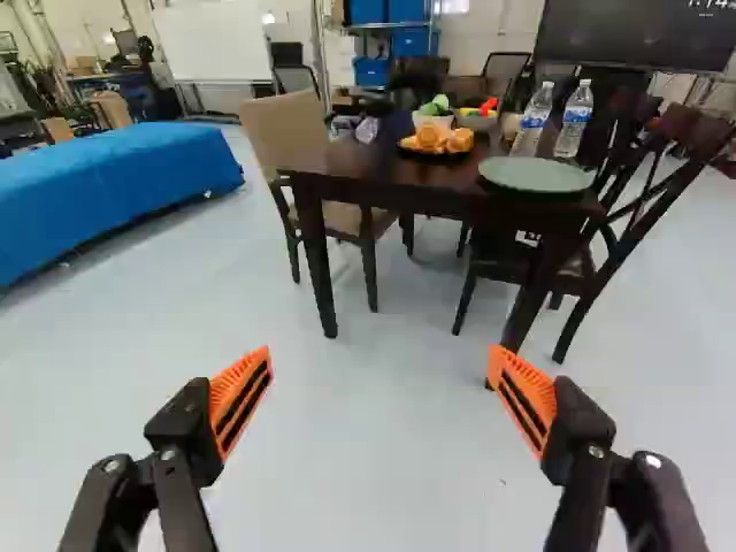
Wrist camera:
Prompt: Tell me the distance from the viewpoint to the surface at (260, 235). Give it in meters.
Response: 1.839 meters

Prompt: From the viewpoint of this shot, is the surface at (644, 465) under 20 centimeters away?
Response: Yes

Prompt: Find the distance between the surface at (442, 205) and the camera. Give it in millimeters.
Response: 634 millimeters

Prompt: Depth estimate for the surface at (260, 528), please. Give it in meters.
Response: 0.702 meters

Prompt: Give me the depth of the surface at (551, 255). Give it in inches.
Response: 24.8 inches

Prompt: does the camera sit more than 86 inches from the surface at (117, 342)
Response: No

